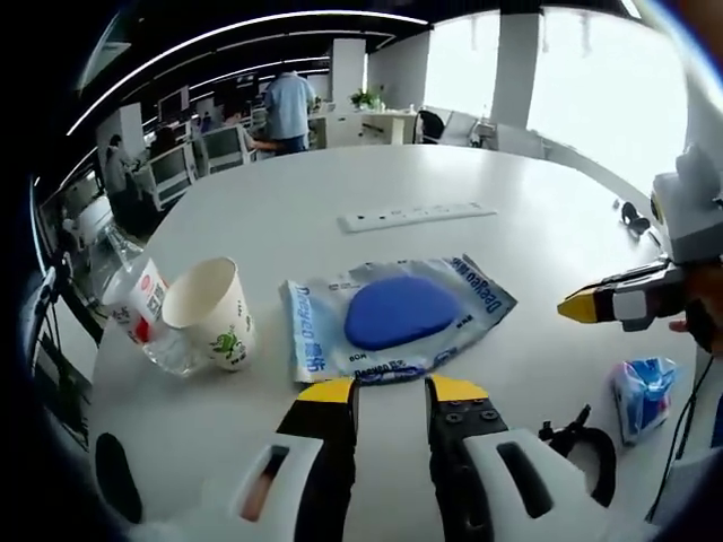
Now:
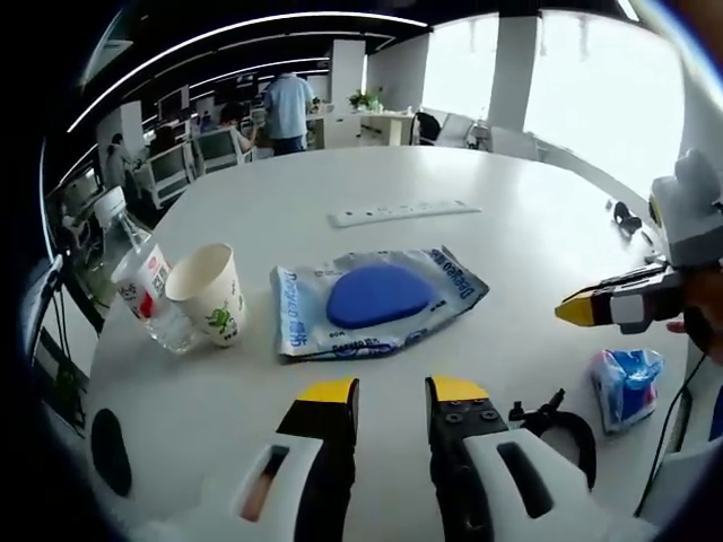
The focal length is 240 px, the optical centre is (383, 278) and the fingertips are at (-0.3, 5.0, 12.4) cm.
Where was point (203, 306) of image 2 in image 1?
[207, 332]
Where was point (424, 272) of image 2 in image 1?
[446, 283]
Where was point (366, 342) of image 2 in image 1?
[391, 366]
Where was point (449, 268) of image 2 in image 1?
[472, 278]
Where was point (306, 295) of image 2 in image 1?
[322, 312]
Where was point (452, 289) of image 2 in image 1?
[477, 302]
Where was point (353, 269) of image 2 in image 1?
[371, 281]
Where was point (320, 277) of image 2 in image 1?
[335, 291]
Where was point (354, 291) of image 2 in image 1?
[374, 307]
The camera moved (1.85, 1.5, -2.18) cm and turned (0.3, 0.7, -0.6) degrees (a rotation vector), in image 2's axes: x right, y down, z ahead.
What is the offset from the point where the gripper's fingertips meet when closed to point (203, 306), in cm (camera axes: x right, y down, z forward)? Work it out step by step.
Same point in image 1: (207, 332)
Lens distortion: too large to triangulate
Estimated depth ≈ 14.8 cm
Right of the camera ≈ -14.1 cm
Down from the camera ≈ 2.2 cm
Offset = (right, down, depth) - fingertips = (-14.1, 2.2, 14.8) - (-0.3, 5.0, 12.4) = (-13.8, -2.8, 2.4) cm
Would closing now pinch that exact spot? no
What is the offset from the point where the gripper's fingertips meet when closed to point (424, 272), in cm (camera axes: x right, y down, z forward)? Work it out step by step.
Same point in image 1: (446, 283)
Lens distortion: too large to triangulate
Estimated depth ≈ 27.8 cm
Right of the camera = (x - centre x) × depth / focal length = (424 - 383) × 27.8 / 240 = 4.7 cm
Down from the camera = (y - centre y) × depth / focal length = (272 - 278) × 27.8 / 240 = -0.7 cm
Offset = (right, down, depth) - fingertips = (4.7, -0.7, 27.8) - (-0.3, 5.0, 12.4) = (5.0, -5.7, 15.4) cm
Would closing now pinch that exact spot? no
